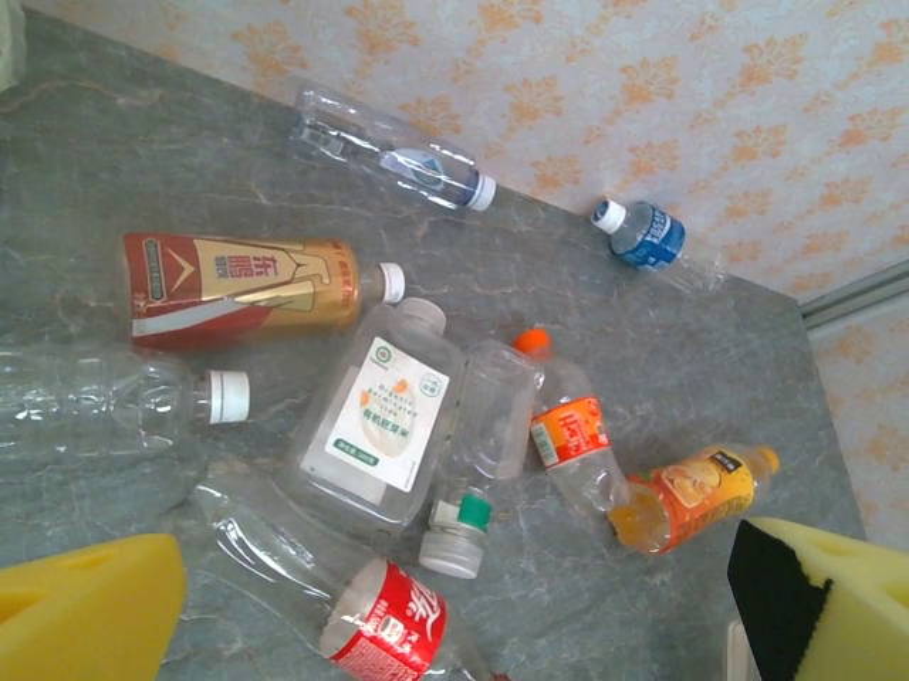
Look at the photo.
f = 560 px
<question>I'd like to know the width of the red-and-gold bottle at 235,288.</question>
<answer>2.4 inches</answer>
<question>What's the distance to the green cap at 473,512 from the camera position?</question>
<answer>14.4 inches</answer>
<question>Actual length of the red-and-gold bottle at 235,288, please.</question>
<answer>7.0 inches</answer>
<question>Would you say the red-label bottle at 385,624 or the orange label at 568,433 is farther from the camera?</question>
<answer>The orange label</answer>
